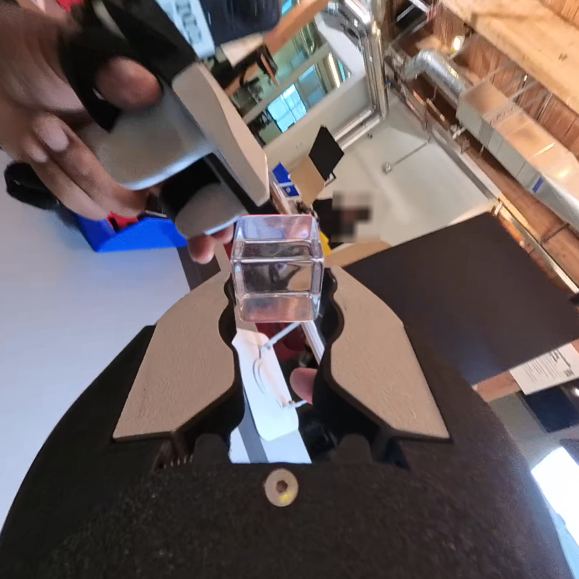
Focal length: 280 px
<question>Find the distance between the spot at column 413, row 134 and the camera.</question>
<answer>about 4.82 m</answer>
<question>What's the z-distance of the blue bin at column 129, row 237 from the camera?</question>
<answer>about 0.38 m</answer>
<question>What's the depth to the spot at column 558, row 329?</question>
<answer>about 0.50 m</answer>
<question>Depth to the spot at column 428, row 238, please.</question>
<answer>about 0.58 m</answer>
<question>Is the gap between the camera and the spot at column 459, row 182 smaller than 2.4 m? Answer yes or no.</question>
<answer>no</answer>
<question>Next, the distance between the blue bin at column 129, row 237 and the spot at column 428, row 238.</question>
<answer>about 0.55 m</answer>
